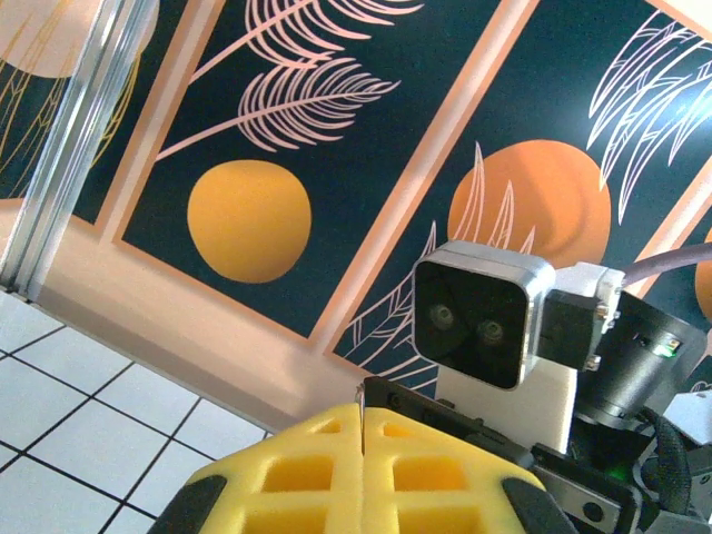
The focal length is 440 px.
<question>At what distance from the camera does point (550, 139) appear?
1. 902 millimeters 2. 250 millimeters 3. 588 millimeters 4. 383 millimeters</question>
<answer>3</answer>
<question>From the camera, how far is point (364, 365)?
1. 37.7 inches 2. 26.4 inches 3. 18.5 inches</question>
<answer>2</answer>
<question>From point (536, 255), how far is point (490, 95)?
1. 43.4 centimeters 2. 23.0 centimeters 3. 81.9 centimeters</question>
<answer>2</answer>
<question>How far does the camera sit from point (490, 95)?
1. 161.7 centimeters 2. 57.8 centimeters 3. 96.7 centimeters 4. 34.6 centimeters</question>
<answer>2</answer>
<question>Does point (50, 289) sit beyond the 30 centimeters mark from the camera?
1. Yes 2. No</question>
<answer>1</answer>
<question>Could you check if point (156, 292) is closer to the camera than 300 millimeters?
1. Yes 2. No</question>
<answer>2</answer>
